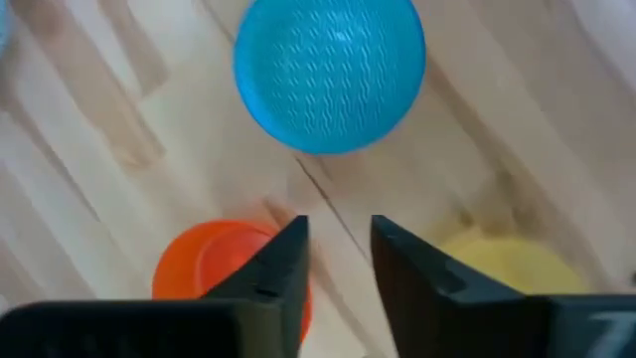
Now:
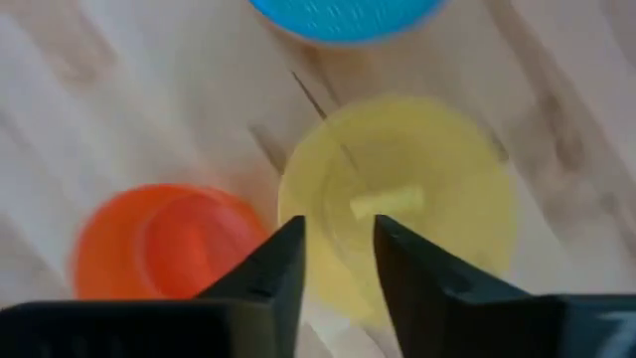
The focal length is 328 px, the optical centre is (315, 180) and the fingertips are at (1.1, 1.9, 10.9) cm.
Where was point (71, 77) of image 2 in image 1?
[130, 164]
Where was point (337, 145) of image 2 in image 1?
[335, 217]
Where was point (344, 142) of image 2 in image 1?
[340, 214]
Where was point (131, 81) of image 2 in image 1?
[176, 168]
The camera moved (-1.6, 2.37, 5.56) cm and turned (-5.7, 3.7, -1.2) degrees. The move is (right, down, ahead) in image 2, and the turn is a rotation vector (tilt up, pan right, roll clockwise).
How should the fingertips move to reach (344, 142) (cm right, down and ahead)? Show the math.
In image 1: (340, 214)
Lens distortion: small
Corrected for the turn = (340, 214) rotated by (5.7, -3.7, 1.2) degrees = (318, 181)
Disparity in y = 181 - 142 = 39 px
Pixels from centre = 181 - 180 = 1 px
Depth = (focal length · move down - pixels from centre · move ahead) / disparity = (328 · 2.37 - 1 · 5.56) / 39 = (777.36 - 5.56) / 39 = 771.8 / 39 = 19.8 cm
Right of the camera = (x - centre x) · depth / focal length = (344 - 315) · 19.8 / 328 = 1.8 cm
Down from the camera = (y - centre y) · depth / focal length = (142 - 180) · 19.8 / 328 = -2.3 cm
From the fingertips = (right, down, depth) - fingertips = (1.8, -2.3, 19.8) - (1.1, 1.9, 10.9) = (0.7, -4.2, 8.9) cm
Between the fingers? no
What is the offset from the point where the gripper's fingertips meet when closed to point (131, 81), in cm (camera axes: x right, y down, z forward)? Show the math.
In image 1: (176, 168)
Lens distortion: small
Corrected for the turn = (176, 168) rotated by (5.7, -3.7, 1.2) degrees = (149, 131)
Disparity in y = 131 - 81 = 50 px
Pixels from centre = 131 - 180 = -49 px
Depth = (focal length · move down - pixels from centre · move ahead) / disparity = (328 · 2.37 - (-49) · 5.56) / 50 = (777.36 - (-272.44)) / 50 = 1049.8 / 50 = 21.0 cm
Right of the camera = (x - centre x) · depth / focal length = (131 - 315) · 21.0 / 328 = -11.8 cm
Down from the camera = (y - centre y) · depth / focal length = (81 - 180) · 21.0 / 328 = -6.3 cm
From the fingertips = (right, down, depth) - fingertips = (-11.8, -6.3, 21.0) - (1.1, 1.9, 10.9) = (-12.9, -8.2, 10.1) cm
Between the fingers? no
